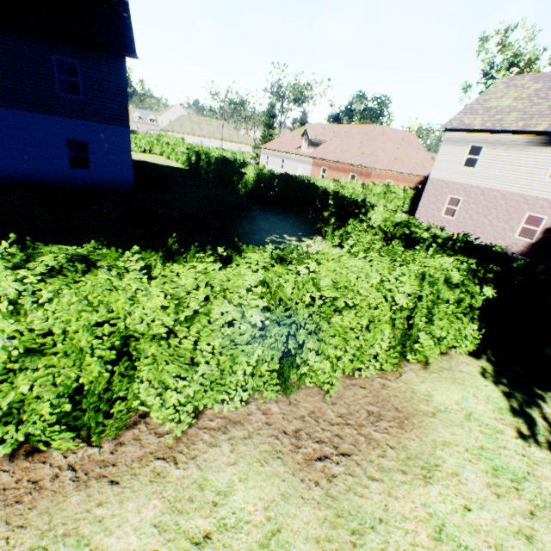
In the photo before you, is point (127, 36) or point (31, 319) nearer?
point (31, 319)

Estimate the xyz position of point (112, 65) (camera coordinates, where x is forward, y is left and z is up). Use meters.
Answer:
(14.06, 8.33, 10.70)

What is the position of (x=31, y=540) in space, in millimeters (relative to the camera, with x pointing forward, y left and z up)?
(2658, 2355, -2554)

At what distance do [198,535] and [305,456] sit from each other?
5.04ft

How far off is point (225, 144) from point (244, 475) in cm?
7671

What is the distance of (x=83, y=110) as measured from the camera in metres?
14.3

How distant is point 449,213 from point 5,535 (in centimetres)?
3026

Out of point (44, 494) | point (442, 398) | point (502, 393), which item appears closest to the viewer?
point (44, 494)

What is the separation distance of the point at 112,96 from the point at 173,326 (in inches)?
664

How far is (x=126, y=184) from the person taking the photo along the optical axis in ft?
54.5

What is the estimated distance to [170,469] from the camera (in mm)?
3396

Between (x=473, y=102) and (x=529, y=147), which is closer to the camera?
(x=529, y=147)

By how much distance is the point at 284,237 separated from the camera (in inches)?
518

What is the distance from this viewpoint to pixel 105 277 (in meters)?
3.55

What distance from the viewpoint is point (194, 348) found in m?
3.59

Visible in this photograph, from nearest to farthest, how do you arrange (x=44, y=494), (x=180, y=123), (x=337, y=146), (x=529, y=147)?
1. (x=44, y=494)
2. (x=529, y=147)
3. (x=337, y=146)
4. (x=180, y=123)

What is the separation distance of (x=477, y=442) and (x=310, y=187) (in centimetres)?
1255

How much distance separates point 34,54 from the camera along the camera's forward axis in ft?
41.7

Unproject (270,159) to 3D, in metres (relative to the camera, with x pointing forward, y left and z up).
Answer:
(43.47, 0.75, 18.27)

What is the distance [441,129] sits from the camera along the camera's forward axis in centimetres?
2042

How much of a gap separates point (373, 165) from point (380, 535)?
92.5 feet

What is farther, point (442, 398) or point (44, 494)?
point (442, 398)

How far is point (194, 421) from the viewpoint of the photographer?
3697mm
